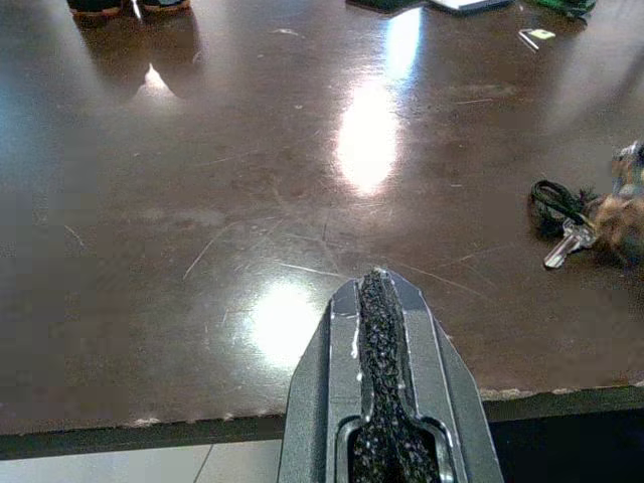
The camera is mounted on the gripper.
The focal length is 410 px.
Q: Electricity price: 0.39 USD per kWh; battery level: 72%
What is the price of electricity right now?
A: Electricity costs 0.39 USD per kWh.
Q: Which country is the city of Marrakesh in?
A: Marrakesh is in Morocco.
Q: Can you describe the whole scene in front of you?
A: I see a dark brown, scratched tabletop with bright light reflections on it, and my closed gripper reaching in from the bottom. A key with a dark cord and a fuzzy brown item lies at the right, and a few partly visible objects sit along the far edge. Light floor tiles show below the table's near edge at the lower left.
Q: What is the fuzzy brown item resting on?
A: The fuzzy brown item is on the dark tabletop.
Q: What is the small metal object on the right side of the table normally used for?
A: Opening a lock
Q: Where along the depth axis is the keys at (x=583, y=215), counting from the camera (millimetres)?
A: roughly 228 mm
